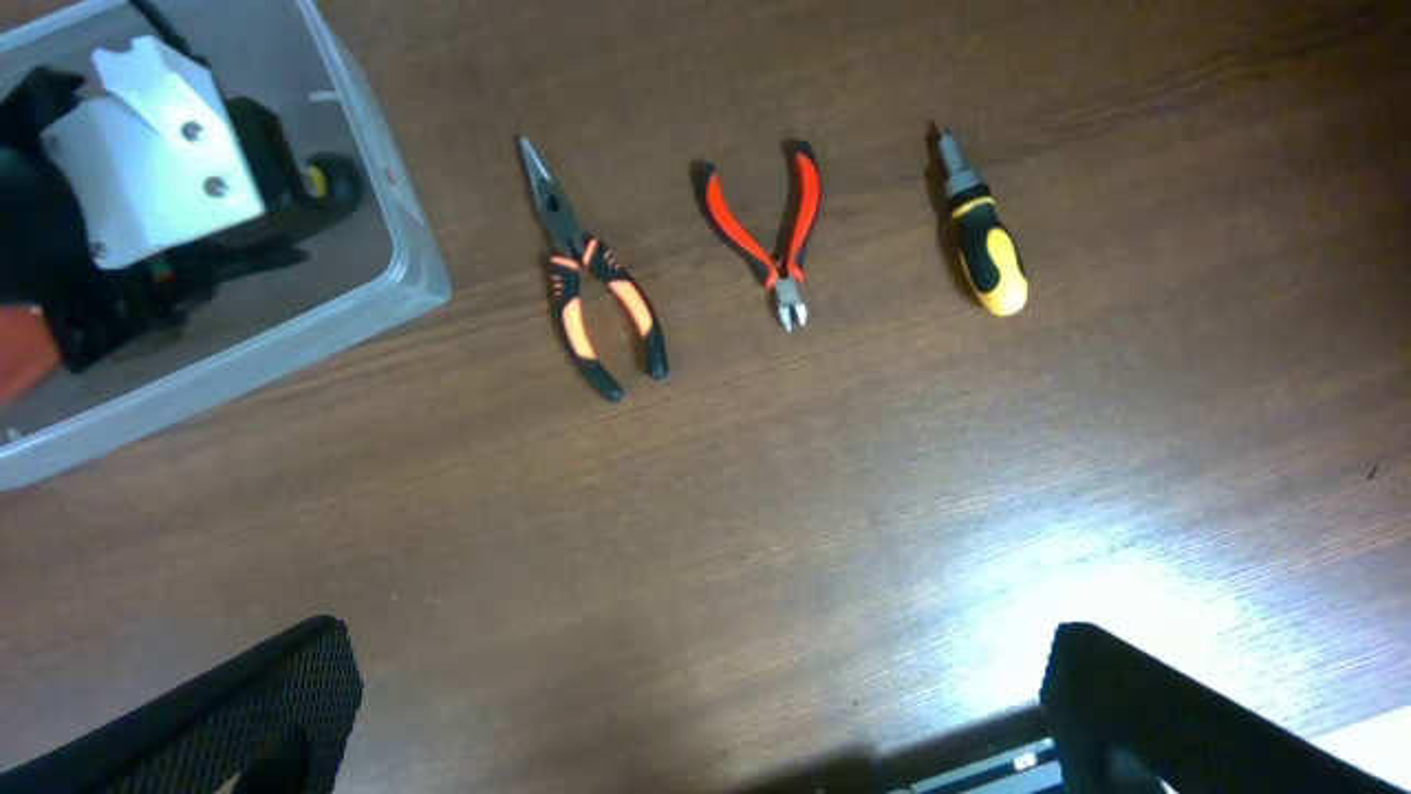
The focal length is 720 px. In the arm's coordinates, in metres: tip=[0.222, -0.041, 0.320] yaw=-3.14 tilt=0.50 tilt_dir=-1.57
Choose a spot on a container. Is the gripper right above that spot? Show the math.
Container: at (115, 409)
Spot straight below the gripper: (701, 492)
Gap right in the image: about -0.281 m
Gap up in the image: about 0.042 m
Image right, in the arm's axes = (cos(yaw), sin(yaw)) = (cos(-3.14), sin(-3.14)) = (-1.000, -0.002)
Image up, in the arm's axes = (-sin(yaw), cos(yaw)) = (0.002, -1.000)
Move = gap right * image right + gap up * image up = -0.281 * (-1.000, -0.002) + 0.042 * (0.002, -1.000) = (0.281, -0.041) m
New position = tip + move = (0.222, -0.041) + (0.281, -0.041) = (0.503, -0.082) m
Distance to move = sqrt(0.281^2 + (-0.041)^2) = 0.284 m
Lined up (within 0.02 m)? 0.284 >= 0.02, so no
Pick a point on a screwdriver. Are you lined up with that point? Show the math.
Screwdriver: at (993, 263)
Spot straight below the gripper: (701, 492)
Gap right in the image: about 0.166 m
Gap up in the image: about 0.133 m
Image right, in the arm's axes = (cos(yaw), sin(yaw)) = (cos(-3.14), sin(-3.14)) = (-1.000, -0.002)
Image up, in the arm's axes = (-sin(yaw), cos(yaw)) = (0.002, -1.000)
Move = gap right * image right + gap up * image up = 0.166 * (-1.000, -0.002) + 0.133 * (0.002, -1.000) = (-0.166, -0.133) m
New position = tip + move = (0.222, -0.041) + (-0.166, -0.133) = (0.056, -0.174) m
Distance to move = sqrt((-0.166)^2 + (-0.133)^2) = 0.213 m
Lined up (within 0.02 m)? 0.213 >= 0.02, so no
